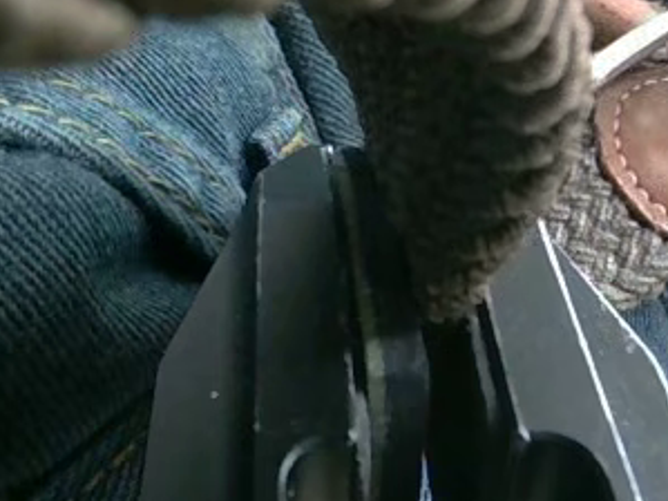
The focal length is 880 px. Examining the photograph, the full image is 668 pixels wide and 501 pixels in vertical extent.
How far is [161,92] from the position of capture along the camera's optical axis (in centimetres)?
10.5

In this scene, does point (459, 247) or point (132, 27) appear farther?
point (459, 247)

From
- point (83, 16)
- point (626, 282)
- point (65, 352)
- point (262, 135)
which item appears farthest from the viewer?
point (626, 282)

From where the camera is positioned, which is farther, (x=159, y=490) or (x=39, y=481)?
(x=39, y=481)

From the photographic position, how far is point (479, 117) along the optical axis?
57 mm

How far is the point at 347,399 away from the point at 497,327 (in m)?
0.01

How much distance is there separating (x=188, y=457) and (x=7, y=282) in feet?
0.09

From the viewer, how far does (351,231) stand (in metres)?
0.07

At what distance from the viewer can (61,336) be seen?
0.272 feet

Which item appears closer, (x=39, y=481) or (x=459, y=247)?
(x=459, y=247)

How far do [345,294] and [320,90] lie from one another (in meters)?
0.07

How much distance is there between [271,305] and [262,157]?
5.0 cm

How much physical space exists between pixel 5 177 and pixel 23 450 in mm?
25

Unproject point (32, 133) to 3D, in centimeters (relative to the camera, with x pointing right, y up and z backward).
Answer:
(-3.1, 1.2, -8.6)

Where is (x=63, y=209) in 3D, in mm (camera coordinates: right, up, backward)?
(-27, 4, -84)

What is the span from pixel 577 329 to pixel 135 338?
45 millimetres

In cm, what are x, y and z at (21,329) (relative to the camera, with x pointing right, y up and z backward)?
(-2.9, -0.7, -8.0)

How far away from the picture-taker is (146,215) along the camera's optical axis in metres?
0.09

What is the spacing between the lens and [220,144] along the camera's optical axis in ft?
0.36

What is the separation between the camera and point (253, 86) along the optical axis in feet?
0.39

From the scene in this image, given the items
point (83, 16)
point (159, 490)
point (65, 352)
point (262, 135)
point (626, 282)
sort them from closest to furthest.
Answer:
point (83, 16) < point (159, 490) < point (65, 352) < point (262, 135) < point (626, 282)

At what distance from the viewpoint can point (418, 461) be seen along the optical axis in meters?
0.07

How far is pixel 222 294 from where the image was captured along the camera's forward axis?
0.07 m
